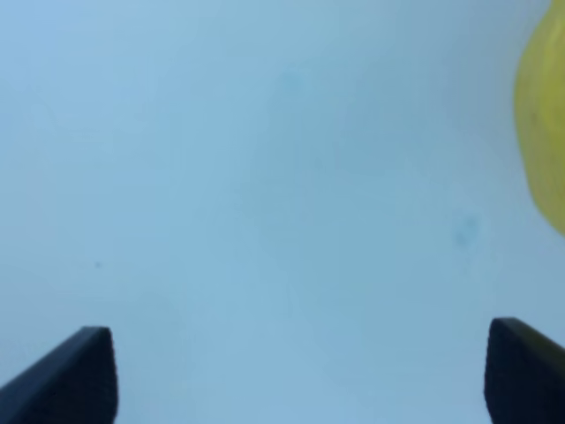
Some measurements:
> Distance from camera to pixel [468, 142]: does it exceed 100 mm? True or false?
true
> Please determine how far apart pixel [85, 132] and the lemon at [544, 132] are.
around 181 mm
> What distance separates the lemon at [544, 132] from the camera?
around 203 mm
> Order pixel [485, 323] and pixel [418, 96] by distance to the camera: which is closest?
pixel [418, 96]
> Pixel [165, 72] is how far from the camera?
around 208 mm
